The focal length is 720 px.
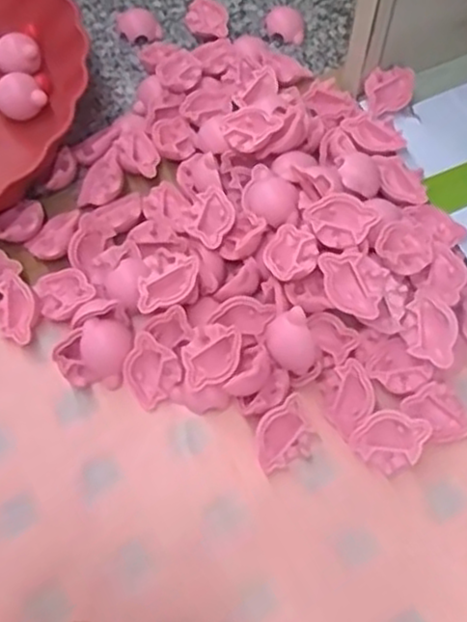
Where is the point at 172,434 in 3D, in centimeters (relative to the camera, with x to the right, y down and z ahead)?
(-3.0, 6.0, 36.6)

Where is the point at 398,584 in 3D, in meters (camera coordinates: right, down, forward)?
(0.074, 0.121, 0.332)

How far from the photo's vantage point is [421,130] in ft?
1.354

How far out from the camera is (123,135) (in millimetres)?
425

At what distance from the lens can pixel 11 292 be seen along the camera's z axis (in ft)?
1.260

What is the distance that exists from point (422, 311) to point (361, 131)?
11.6cm

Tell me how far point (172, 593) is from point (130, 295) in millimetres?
141

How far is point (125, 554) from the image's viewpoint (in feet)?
1.114

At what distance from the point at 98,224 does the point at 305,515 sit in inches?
7.24

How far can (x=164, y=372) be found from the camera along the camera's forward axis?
36.4 cm

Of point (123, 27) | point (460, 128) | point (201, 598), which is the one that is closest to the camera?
point (201, 598)

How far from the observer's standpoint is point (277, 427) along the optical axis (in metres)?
0.353

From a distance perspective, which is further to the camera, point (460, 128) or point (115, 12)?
point (115, 12)

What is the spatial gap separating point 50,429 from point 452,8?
1.070 ft

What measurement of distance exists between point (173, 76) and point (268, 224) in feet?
0.432

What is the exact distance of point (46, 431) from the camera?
0.363 metres

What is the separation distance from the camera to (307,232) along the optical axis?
37.2 centimetres

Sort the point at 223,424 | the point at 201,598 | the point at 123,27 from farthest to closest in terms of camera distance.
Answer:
1. the point at 123,27
2. the point at 223,424
3. the point at 201,598

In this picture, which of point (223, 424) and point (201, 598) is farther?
point (223, 424)

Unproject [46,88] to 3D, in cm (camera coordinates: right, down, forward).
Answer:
(-11.9, -14.4, 45.5)

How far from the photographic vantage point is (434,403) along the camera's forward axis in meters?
0.355

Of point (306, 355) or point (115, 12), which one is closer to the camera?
point (306, 355)

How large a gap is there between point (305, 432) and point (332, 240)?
3.76 inches
